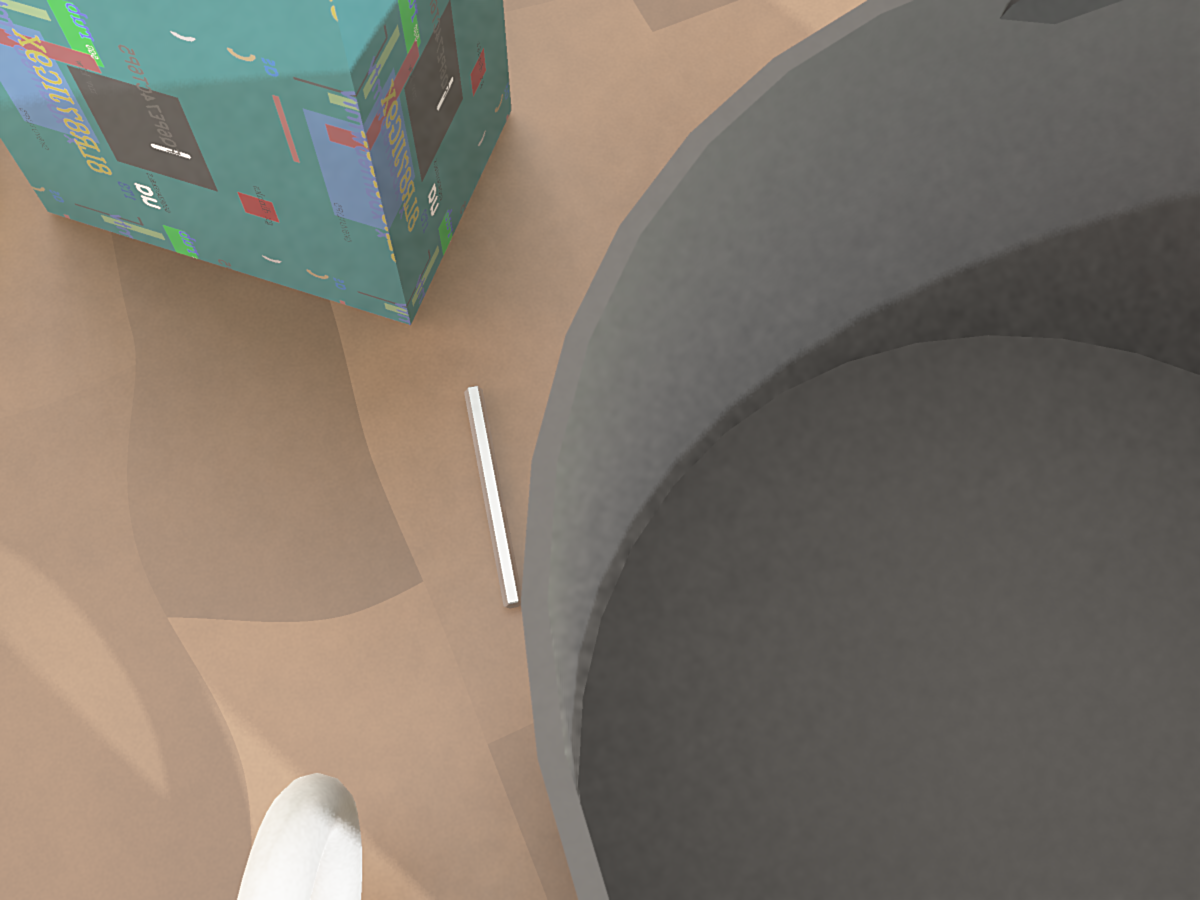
Pixel (1114,605) or pixel (619,269), which one's closer?
Pixel (619,269).
Report the depth value at pixel (241,21). Use mm.
213 millimeters.
From this vantage point, how far off is pixel (107,397)? Use mm.
284 millimeters.
Depth estimate for pixel (475,212), please. Use mm.
305 millimeters.
How far is pixel (107,397) to pixel (665,697)? Use mm.
138 millimeters.
